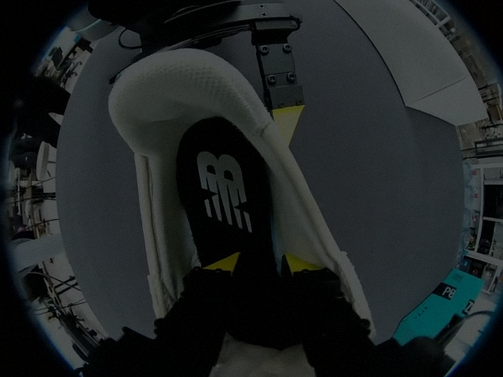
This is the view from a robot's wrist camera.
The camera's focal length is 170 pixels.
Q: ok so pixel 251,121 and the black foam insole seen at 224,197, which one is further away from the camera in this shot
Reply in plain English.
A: Measured from the camera, the farther of pixel 251,121 and the black foam insole seen at 224,197 is the black foam insole seen at 224,197.
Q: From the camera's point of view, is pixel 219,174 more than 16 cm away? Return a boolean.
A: False
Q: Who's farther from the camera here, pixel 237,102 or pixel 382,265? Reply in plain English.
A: As for pixel 237,102 and pixel 382,265, the farther away is pixel 382,265.
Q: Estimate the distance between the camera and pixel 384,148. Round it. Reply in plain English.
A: Seen from the camera, pixel 384,148 lies at a depth of 15 cm.
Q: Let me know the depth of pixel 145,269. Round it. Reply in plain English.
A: The image puts pixel 145,269 at a depth of 14 cm.
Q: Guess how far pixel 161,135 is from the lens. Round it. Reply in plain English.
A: Looking through the camera, pixel 161,135 is about 9 cm away.
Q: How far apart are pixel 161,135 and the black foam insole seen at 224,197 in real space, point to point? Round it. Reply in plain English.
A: The distance from pixel 161,135 to the black foam insole seen at 224,197 is 6 cm.
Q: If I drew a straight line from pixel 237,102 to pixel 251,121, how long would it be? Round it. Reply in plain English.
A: From pixel 237,102 to pixel 251,121 it is 1 cm.
